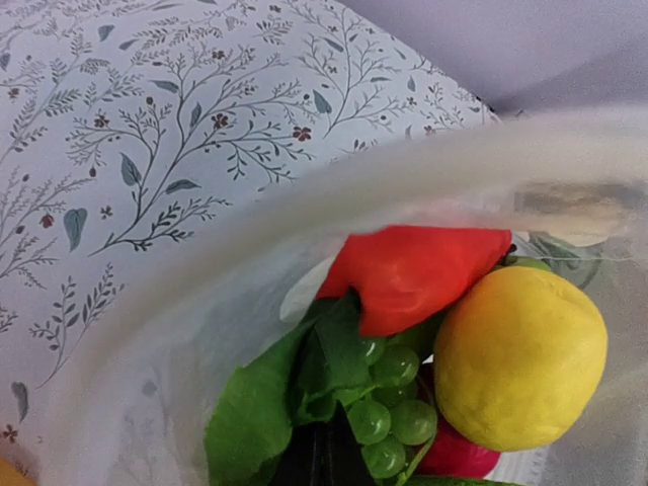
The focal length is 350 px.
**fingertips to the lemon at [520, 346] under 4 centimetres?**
No.

